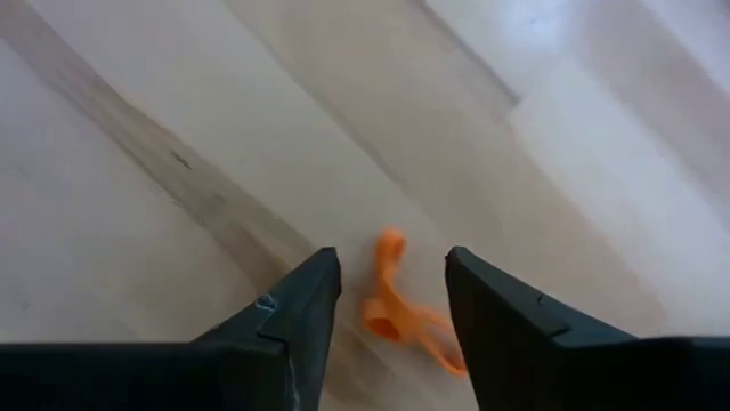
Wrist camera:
[request] If I'm looking through this camera, how far away is pixel 455,224?
(A) 52.5 cm (B) 25.9 cm (C) 6.3 cm (D) 12.8 cm
[reply] D
[request] Which is nearer to us in this shot, pixel 79,72 or pixel 680,276?
(A) pixel 680,276 (B) pixel 79,72
[reply] B
[request] Please tell me the depth of pixel 637,265 as seen from the camera.
(A) 4.3 cm (B) 13.8 cm (C) 24.8 cm (D) 7.7 cm
[reply] B
[request] From this vantage point, how far off is pixel 262,192?
(A) 3.1 cm (B) 11.8 cm (C) 6.1 cm
[reply] B
[request] Need depth of pixel 90,41 from the camera.
(A) 15.9 cm (B) 11.3 cm
[reply] B
[request] What depth does the camera see pixel 386,228 at?
(A) 6.3 cm (B) 12.3 cm
[reply] B
